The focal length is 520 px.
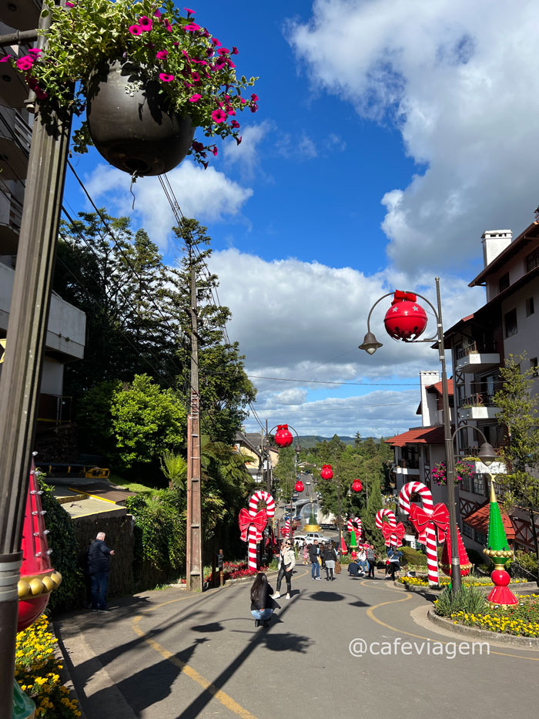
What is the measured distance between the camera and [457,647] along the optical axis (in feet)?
33.6

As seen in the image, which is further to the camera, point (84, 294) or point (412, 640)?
point (84, 294)

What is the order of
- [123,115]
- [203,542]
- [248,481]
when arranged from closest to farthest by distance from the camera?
[123,115], [203,542], [248,481]

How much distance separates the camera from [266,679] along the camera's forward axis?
7586mm

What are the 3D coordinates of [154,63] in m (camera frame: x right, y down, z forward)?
(-0.63, -1.61, 2.83)

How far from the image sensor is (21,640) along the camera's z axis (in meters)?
6.83

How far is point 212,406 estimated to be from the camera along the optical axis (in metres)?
37.0

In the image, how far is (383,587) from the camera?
21.5m

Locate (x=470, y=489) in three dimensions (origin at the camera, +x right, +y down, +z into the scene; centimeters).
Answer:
(1272, 822, 3294)

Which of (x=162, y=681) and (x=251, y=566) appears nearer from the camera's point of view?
(x=162, y=681)

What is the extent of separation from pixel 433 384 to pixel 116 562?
3582 cm

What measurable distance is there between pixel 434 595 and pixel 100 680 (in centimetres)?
1472

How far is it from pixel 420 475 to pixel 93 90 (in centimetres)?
4565

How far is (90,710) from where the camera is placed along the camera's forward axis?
20.0ft

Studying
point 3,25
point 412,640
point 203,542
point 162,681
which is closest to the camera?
point 162,681

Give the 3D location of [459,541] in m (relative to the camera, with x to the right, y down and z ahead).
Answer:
(6.26, 6.00, 17.20)

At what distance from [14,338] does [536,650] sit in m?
11.8

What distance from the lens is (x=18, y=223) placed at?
1852cm

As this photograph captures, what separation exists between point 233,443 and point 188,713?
34.4 meters

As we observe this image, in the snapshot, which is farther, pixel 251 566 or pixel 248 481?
pixel 248 481

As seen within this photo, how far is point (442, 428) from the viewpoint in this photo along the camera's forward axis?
1631 inches

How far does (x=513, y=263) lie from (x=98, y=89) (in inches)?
1155

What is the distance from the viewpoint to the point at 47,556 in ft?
11.5
